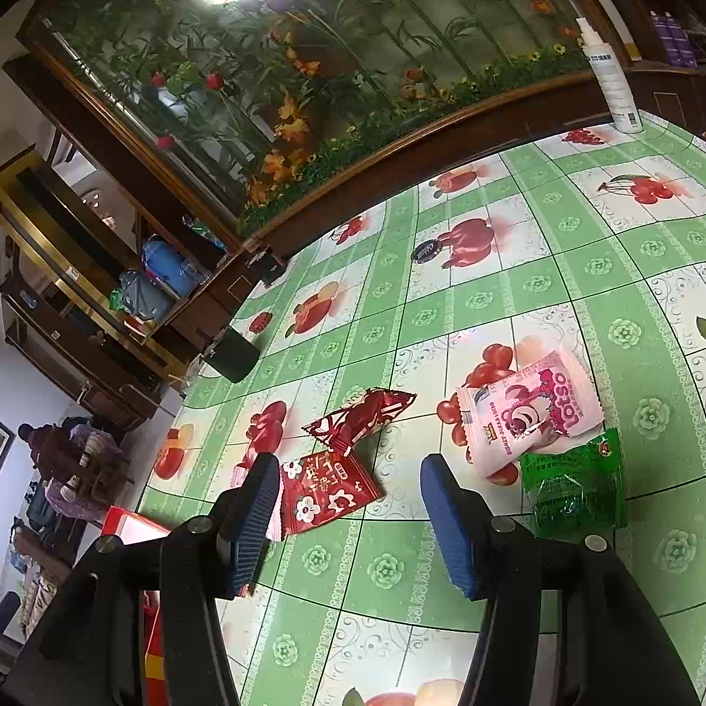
**When passing the dark red packet at (359, 415) over to the pink packet at (533, 412), does the object travel leftward in the photo?
A) yes
B) no**
B) no

**If the dark red packet at (359, 415) and the pink packet at (533, 412) were packed in a box in reverse order from how the photo shows them, which side would the dark red packet at (359, 415) be on, right or left?
A) right
B) left**
A) right

**Between the red flowered packet at (327, 495) and the green packet at (577, 489), which would min() with key set to pixel x return, the green packet at (577, 489) or the red flowered packet at (327, 495)?
A) the red flowered packet
B) the green packet**
A) the red flowered packet

